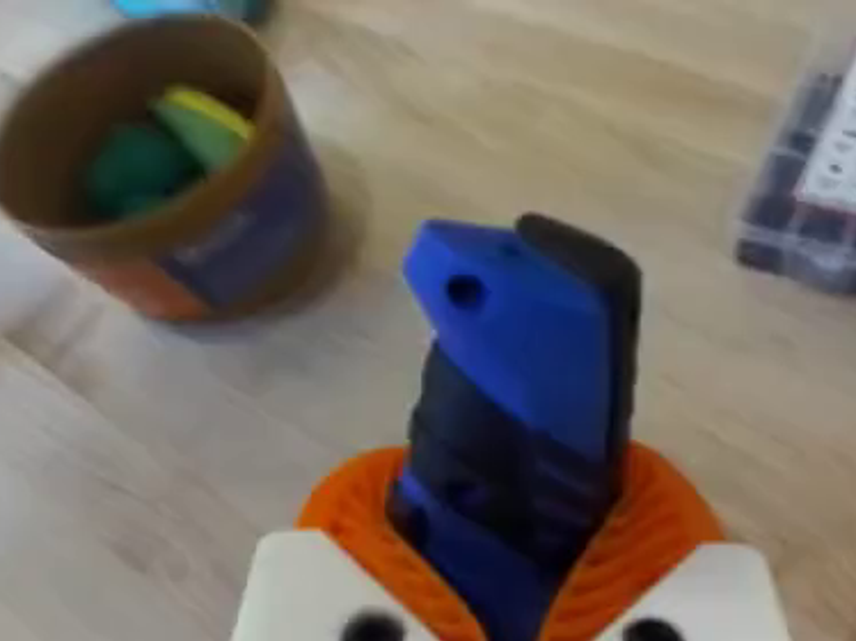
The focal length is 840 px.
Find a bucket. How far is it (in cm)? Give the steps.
Pixel: (197, 259)
Edge pixels: (35, 242), (293, 113)
Size in pixels = √((293 − 35)² + (242 − 113)²) = 288 px
True size ≈ 12.4 cm
Distance from the camera = focal length × true size / size in pixels = 840 × 12.4 / 288 = 36.2 cm
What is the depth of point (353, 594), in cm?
12.8
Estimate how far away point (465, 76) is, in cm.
46.2
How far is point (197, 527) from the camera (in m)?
0.373
